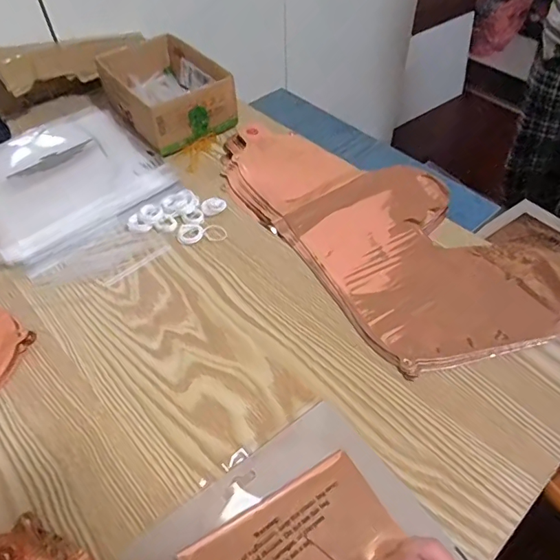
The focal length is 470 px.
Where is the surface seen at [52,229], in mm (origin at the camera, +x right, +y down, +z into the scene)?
(-260, -58, 533)

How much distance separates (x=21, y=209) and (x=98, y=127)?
0.18m

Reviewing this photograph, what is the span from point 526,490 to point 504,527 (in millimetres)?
33

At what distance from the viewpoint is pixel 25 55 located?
0.64 m

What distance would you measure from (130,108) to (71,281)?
26.8 cm

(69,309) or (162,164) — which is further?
(162,164)

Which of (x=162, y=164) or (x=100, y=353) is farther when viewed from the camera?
(x=162, y=164)

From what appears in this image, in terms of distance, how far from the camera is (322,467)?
350 millimetres

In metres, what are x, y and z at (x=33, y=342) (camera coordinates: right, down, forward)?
(-0.233, 0.059, 0.440)

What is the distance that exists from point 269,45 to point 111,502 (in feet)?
3.48

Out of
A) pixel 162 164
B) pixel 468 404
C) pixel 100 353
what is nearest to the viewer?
pixel 468 404

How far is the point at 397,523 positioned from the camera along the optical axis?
0.33 m

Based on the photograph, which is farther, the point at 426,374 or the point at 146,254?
the point at 146,254

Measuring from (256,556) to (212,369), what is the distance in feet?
0.51

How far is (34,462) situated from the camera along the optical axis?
368mm

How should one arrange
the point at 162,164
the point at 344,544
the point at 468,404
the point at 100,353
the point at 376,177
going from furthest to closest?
the point at 162,164 > the point at 376,177 > the point at 100,353 > the point at 468,404 > the point at 344,544

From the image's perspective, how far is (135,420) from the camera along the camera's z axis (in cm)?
38.8

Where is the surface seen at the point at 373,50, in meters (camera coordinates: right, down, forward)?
(0.280, -0.689, 1.398)

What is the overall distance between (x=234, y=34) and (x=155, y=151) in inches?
26.90

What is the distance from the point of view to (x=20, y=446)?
37.8cm

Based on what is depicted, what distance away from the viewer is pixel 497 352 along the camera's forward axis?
16.42 inches

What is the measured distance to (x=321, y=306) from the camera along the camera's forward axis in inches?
17.97

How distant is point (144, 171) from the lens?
59.0 centimetres
